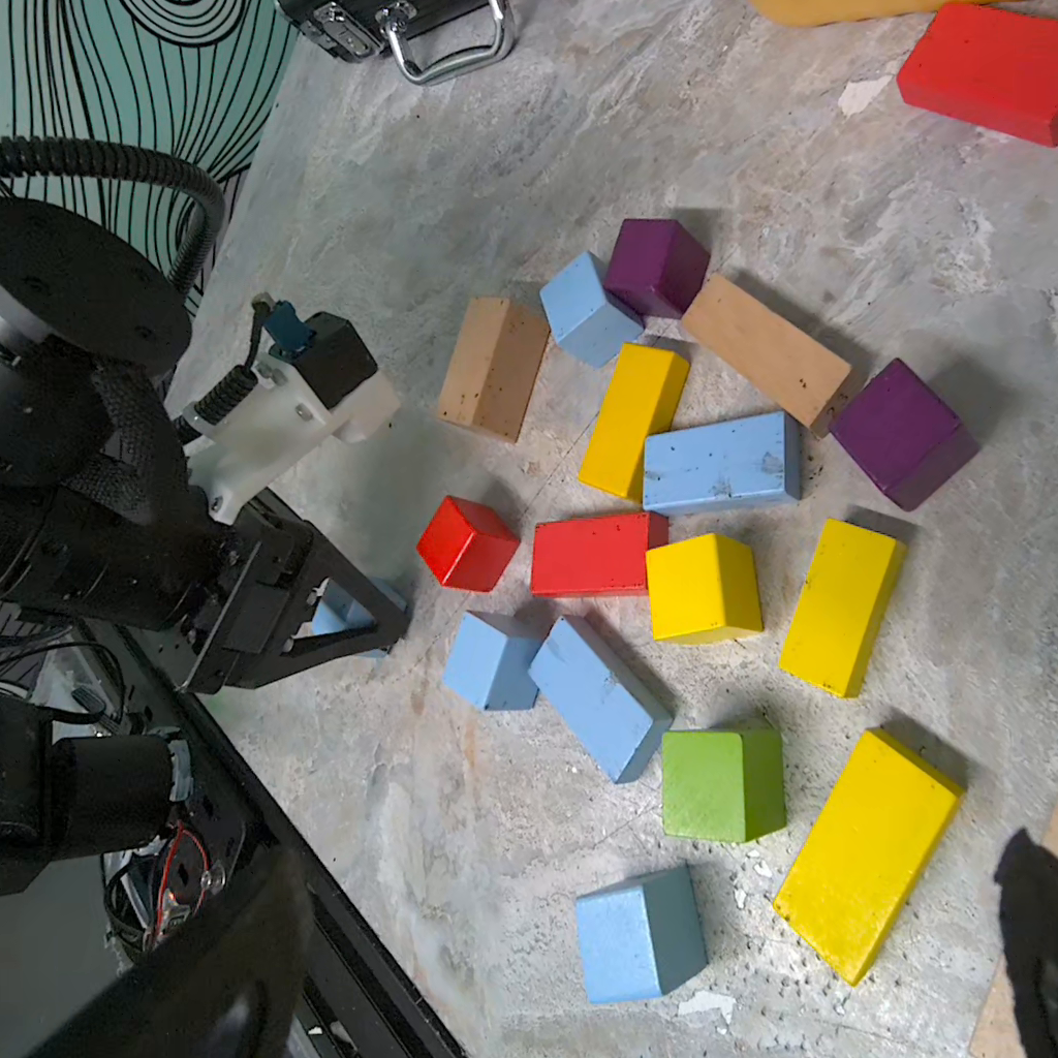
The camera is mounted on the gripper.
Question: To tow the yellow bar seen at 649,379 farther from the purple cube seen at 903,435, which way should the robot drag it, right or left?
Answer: left

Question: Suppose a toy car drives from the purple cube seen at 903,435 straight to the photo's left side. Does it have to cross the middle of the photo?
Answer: yes

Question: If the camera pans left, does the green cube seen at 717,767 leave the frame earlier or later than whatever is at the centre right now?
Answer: earlier

